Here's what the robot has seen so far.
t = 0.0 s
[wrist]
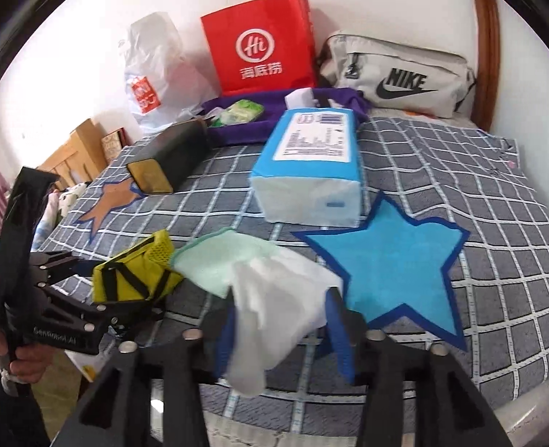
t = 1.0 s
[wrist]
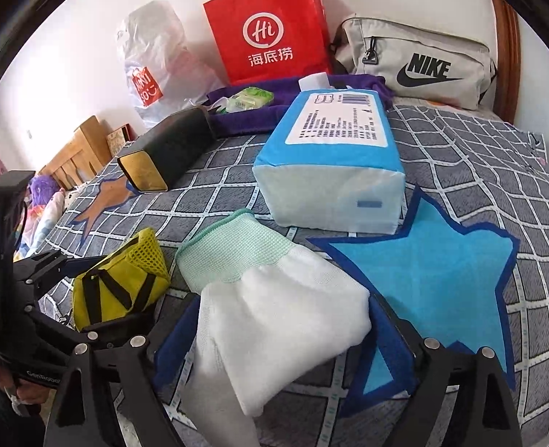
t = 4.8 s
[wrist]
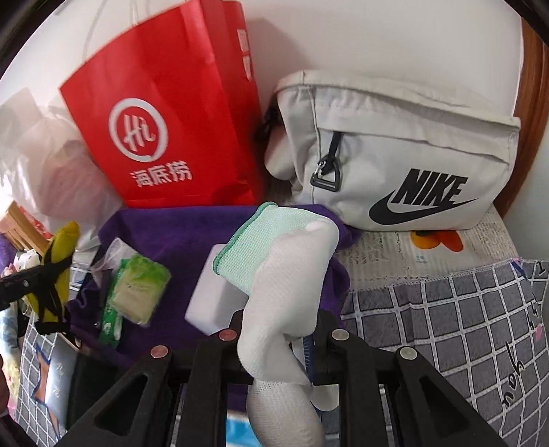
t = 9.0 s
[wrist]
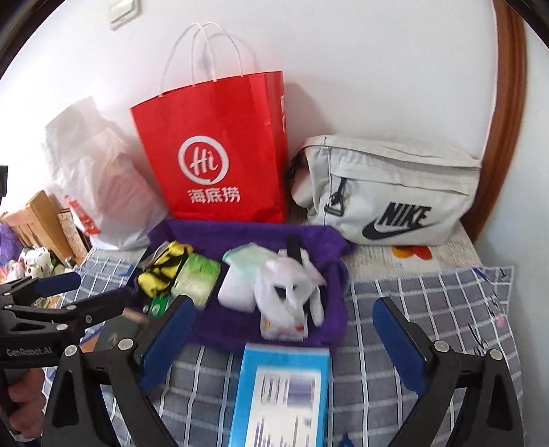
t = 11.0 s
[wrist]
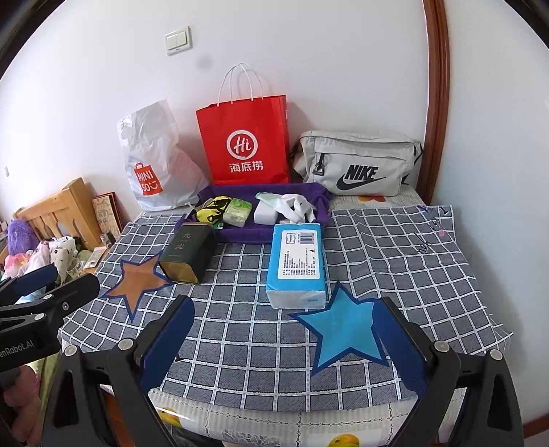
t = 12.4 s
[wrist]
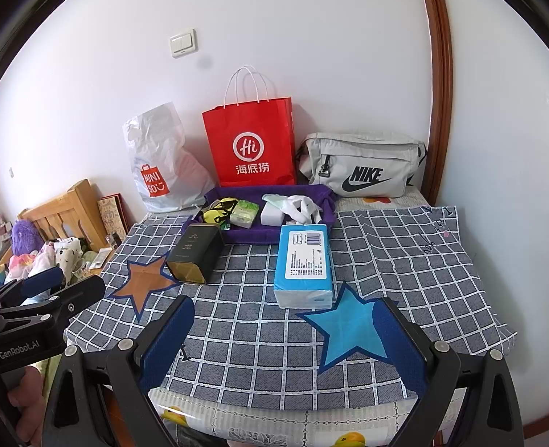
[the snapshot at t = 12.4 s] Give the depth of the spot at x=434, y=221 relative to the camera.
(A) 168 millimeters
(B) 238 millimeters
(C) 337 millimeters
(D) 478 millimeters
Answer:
D
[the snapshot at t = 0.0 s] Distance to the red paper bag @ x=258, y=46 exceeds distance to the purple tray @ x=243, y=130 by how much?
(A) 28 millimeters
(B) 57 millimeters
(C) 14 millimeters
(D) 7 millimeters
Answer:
B
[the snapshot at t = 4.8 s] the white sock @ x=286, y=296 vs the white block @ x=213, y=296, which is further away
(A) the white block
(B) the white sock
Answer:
A
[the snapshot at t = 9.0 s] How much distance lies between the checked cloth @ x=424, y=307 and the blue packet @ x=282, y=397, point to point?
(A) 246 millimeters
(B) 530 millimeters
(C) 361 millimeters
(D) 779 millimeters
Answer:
A
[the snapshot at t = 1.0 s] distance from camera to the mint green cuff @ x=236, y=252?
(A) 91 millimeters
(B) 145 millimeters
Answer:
B
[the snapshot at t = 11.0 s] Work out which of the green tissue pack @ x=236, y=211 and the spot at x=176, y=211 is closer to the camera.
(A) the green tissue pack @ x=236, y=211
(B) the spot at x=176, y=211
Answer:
A
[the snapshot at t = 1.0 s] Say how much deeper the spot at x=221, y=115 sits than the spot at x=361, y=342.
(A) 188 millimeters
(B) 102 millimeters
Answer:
A
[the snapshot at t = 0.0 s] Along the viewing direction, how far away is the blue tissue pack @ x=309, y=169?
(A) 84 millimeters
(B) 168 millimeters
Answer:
B
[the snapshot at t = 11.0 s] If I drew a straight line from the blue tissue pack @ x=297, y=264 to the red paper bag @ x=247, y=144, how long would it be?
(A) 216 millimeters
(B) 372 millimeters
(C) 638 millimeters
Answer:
B
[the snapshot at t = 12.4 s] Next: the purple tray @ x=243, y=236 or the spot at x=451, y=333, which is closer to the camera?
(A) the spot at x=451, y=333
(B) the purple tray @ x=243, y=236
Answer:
A
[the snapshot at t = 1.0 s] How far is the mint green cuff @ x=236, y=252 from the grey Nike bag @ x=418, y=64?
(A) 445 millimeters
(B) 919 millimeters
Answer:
A
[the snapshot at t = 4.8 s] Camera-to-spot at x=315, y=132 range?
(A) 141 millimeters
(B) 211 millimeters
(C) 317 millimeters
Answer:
B
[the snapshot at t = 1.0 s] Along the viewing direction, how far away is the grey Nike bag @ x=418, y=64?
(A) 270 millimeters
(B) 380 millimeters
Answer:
A
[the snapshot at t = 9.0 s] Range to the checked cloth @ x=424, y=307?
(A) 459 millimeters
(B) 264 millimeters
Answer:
B
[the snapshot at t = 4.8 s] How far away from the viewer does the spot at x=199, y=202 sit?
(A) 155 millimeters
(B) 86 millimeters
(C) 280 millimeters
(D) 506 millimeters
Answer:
C
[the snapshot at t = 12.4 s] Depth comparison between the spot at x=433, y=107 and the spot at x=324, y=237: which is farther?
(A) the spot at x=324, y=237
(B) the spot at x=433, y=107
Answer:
B
